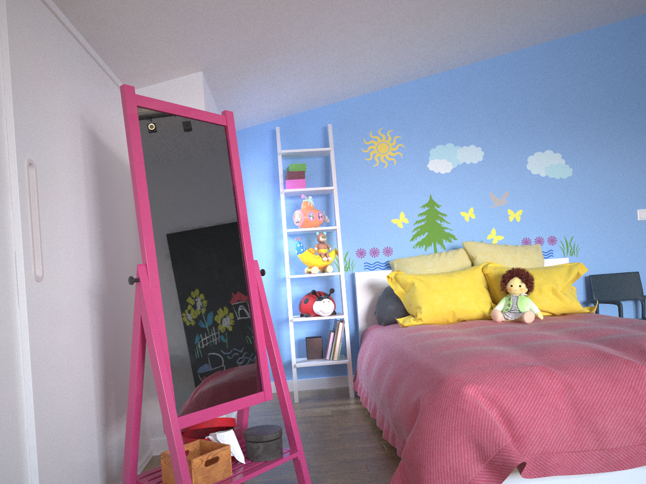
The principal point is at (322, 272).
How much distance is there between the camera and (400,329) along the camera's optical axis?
3277mm

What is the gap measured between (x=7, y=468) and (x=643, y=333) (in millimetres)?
2457

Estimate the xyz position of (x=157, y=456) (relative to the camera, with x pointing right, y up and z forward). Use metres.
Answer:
(-0.79, -0.88, 2.67)

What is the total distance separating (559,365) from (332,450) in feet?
3.61

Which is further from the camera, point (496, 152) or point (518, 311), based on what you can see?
point (496, 152)

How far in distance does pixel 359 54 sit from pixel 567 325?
185 centimetres

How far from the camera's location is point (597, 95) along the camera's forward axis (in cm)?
411

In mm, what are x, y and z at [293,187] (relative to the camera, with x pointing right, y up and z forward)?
(-200, 570, 3732)

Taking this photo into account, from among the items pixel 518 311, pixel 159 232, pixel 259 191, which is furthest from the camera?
pixel 259 191

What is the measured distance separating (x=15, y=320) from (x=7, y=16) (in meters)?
0.82

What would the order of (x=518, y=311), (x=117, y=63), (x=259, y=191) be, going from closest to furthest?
(x=117, y=63) < (x=518, y=311) < (x=259, y=191)

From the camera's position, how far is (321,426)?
299 centimetres

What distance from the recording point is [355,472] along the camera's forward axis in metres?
2.27

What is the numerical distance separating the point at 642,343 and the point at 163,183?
1.89 m

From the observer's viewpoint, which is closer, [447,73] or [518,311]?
[518,311]

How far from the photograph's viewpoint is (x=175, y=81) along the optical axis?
271 centimetres

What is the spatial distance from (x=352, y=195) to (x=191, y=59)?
170 centimetres

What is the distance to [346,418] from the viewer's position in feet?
10.3

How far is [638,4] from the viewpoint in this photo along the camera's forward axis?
151 inches

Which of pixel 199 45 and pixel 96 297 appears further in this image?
pixel 199 45

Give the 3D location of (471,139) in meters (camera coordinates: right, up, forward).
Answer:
(1.08, 0.97, 4.05)

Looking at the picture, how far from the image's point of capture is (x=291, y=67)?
3.04 meters

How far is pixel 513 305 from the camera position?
3.24 m
